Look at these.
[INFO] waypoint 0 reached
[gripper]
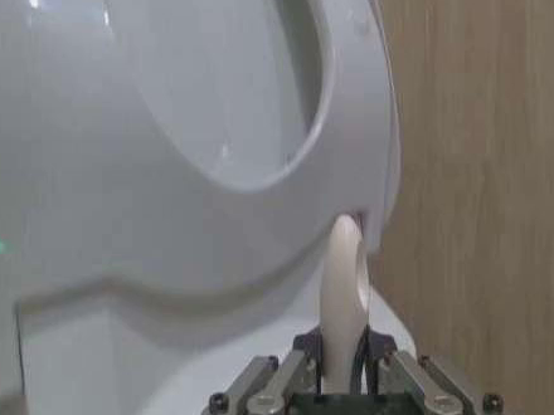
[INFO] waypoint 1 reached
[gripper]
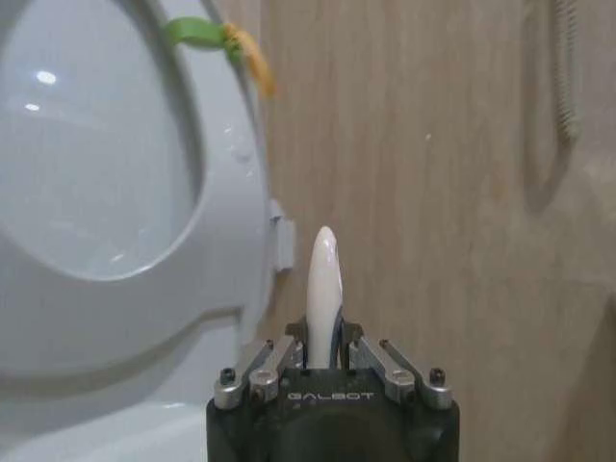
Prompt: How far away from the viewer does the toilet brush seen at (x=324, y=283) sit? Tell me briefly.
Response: It's about 7.5 inches away.

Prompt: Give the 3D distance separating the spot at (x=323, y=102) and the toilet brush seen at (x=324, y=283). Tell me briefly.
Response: approx 23.7 inches

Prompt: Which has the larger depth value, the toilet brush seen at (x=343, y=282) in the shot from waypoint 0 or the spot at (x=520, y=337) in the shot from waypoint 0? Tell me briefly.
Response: I think the spot at (x=520, y=337) in the shot from waypoint 0.

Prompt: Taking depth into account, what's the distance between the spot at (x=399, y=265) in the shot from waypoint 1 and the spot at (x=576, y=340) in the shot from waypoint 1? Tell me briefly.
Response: The distance is about 10.6 inches.

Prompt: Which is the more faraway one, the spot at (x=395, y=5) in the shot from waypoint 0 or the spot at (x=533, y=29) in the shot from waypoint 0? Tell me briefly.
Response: The spot at (x=395, y=5) in the shot from waypoint 0, it's more distant.

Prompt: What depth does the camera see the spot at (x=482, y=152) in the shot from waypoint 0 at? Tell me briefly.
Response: The depth is 24.9 inches.

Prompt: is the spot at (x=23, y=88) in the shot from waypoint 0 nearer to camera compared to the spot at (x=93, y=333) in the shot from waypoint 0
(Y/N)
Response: Y.

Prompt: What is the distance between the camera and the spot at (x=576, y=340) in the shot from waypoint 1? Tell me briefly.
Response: It's roughly 16.4 inches from the lens.

